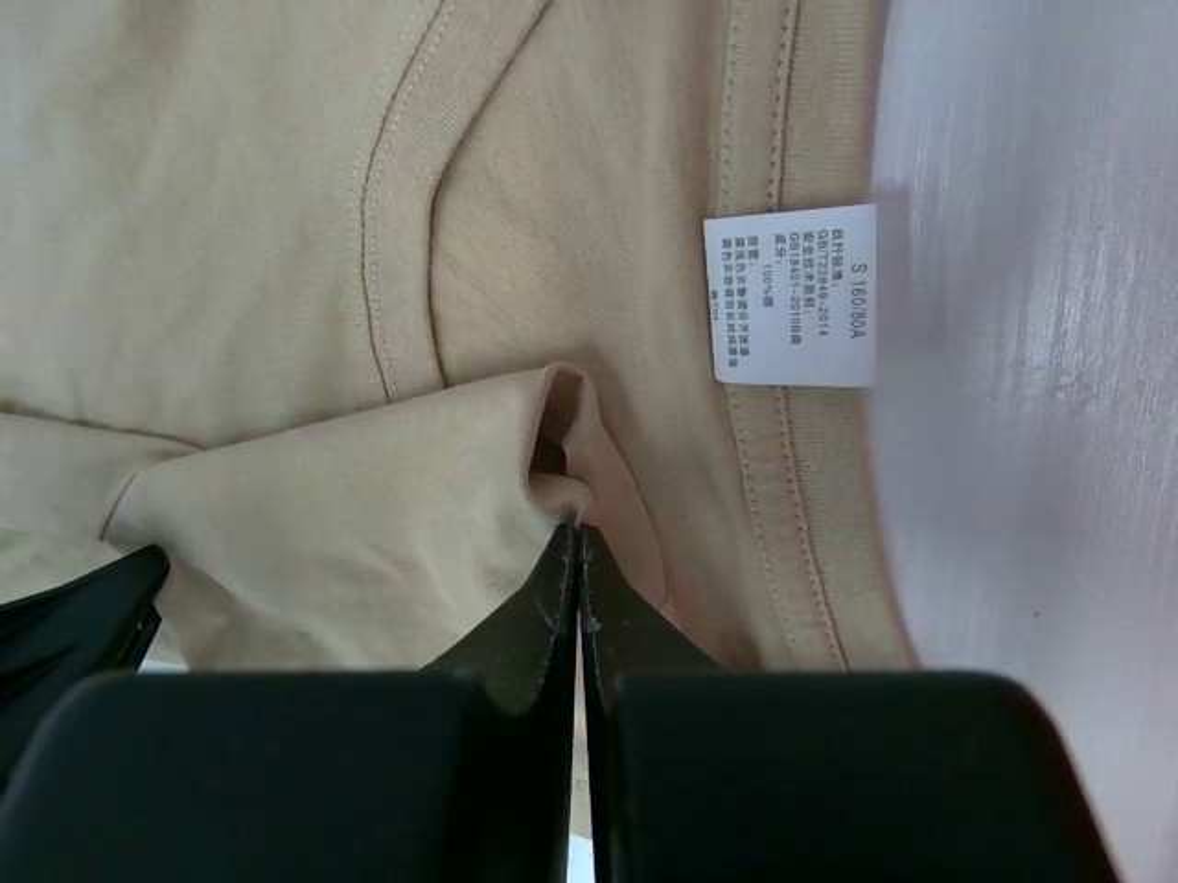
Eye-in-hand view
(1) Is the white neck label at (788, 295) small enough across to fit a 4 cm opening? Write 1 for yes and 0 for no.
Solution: 1
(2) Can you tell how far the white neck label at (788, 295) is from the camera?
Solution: 128 mm.
